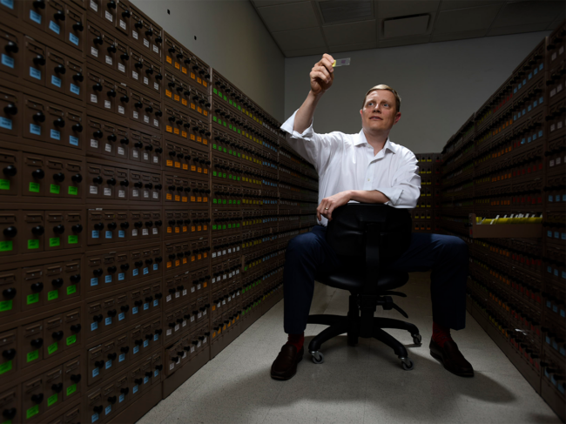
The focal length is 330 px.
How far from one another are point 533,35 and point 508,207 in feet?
13.8

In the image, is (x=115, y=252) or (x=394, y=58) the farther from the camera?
(x=394, y=58)

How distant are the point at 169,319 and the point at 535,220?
66.6 inches

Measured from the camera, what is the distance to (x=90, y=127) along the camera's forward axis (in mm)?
1066

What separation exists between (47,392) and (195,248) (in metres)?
0.86

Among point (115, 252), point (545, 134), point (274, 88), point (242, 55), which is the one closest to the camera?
point (115, 252)

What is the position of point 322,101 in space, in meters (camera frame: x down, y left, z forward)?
(-1.76, -0.63, 5.28)

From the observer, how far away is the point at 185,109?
1.62m

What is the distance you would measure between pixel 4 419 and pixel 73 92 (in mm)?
884

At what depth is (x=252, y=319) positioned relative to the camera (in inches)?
96.9

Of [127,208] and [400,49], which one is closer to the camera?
[127,208]

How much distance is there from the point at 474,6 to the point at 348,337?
4.30 m

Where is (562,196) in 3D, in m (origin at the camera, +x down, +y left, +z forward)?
(-0.06, -1.11, 1.32)

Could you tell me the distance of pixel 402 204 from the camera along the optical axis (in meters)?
1.71

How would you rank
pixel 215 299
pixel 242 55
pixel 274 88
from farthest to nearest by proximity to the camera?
pixel 274 88 > pixel 242 55 > pixel 215 299

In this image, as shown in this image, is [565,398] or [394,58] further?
[394,58]

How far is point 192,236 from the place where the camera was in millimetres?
1676

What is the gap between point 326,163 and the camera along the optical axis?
199cm

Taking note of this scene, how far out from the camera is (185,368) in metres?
1.58

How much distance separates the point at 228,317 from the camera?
2.04 metres

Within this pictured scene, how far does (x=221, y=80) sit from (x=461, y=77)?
4258 millimetres

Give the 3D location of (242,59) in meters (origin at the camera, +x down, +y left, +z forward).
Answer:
(-1.71, 0.46, 3.73)

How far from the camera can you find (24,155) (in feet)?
2.83
